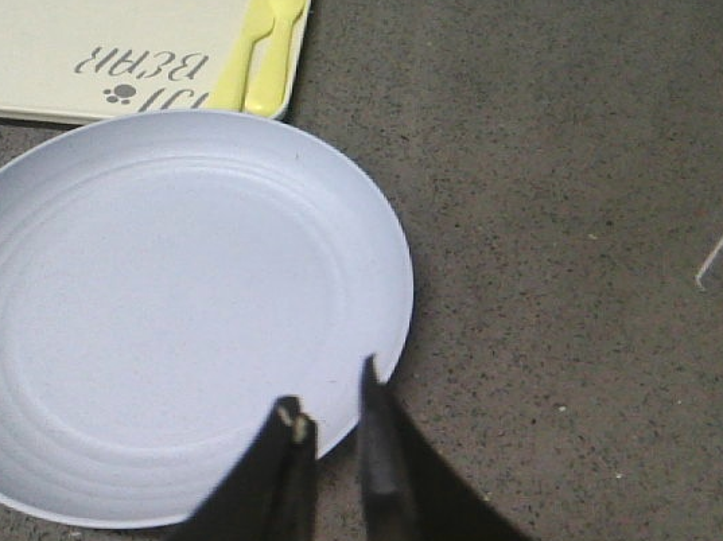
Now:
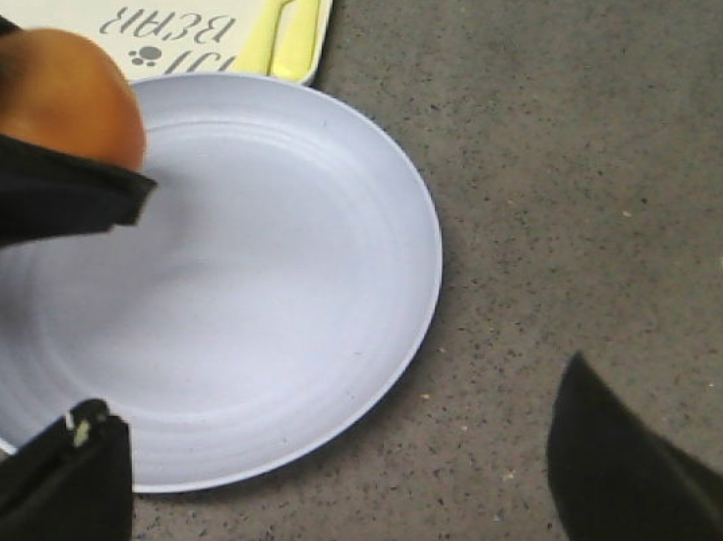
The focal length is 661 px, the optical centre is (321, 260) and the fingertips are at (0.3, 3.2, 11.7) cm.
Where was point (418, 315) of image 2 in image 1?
[390, 343]
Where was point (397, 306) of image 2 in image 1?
[370, 334]
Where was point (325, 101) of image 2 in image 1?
[297, 135]
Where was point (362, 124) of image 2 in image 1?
[334, 156]
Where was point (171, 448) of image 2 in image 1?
[149, 483]
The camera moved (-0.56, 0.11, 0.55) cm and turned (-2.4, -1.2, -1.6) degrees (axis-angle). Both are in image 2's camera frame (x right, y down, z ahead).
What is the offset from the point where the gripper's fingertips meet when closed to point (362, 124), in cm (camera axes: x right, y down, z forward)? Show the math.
Match in image 1: (334, 156)
Lens distortion: small
Corrected for the turn = (334, 156) rotated by (2.4, 1.2, 1.6) degrees = (351, 128)
Shift in x = 351 - 362 = -11 px
Pixels from centre = 351 - 321 = 30 px
Depth = (focal length * move right - pixels from centre * move ahead) / shift = (661 * (-0.56) - 30 * 0.55) / (-11) = (-370.16 - 16.5) / (-11) = -386.66 / (-11) = 35.2 cm
Right of the camera = (x - centre x) * depth / focal length = (362 - 321) * 35.2 / 661 = 2.2 cm
Down from the camera = (y - centre y) * depth / focal length = (124 - 260) * 35.2 / 661 = -7.2 cm
From the fingertips = (right, down, depth) - fingertips = (2.2, -7.2, 35.2) - (0.3, 3.2, 11.7) = (1.9, -10.4, 23.5) cm
Between the fingers? no
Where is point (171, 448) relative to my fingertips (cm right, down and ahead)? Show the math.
Match in image 1: (149, 483)
Lens distortion: small, but there's too little parallax to triangulate reliably
Estimated depth ~ 26.7 cm
Right of the camera = (x - centre x) * depth / focal length = (171 - 321) * 26.7 / 661 = -6.1 cm
Down from the camera = (y - centre y) * depth / focal length = (448 - 260) * 26.7 / 661 = 7.6 cm
From the fingertips = (right, down, depth) - fingertips = (-6.1, 7.6, 26.7) - (0.3, 3.2, 11.7) = (-6.4, 4.4, 15.0) cm
Between the fingers? no
